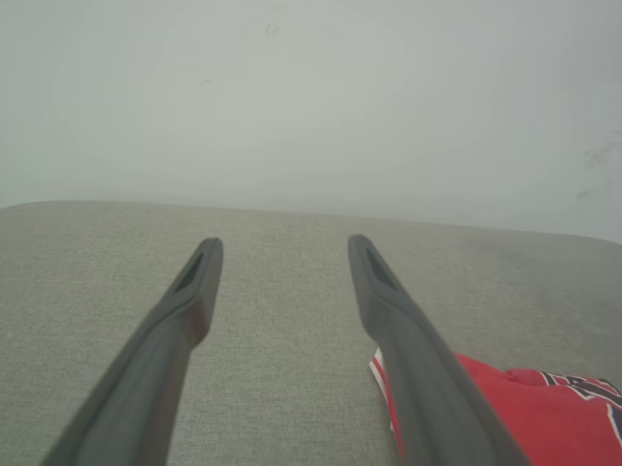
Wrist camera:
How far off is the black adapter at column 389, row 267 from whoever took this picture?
I don't see a black adapter.
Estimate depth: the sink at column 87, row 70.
This photo doesn't show any sink.
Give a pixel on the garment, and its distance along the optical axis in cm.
column 555, row 413, 23.0 centimetres
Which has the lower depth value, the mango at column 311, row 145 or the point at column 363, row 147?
I can't see the mango here.
